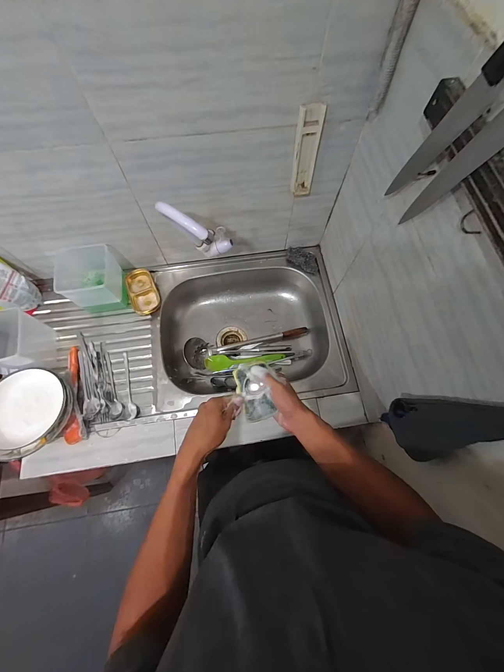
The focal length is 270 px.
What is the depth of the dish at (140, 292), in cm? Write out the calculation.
Edge pixels: (135, 269), (150, 315)
Real span ≈ 14.8 cm
Apparent span = √((150 - 135)² + (315 - 269)²) = 48 px
Distance from the camera = focal length · real span / apparent span = 270 · 14.8 / 48 = 83.2 cm
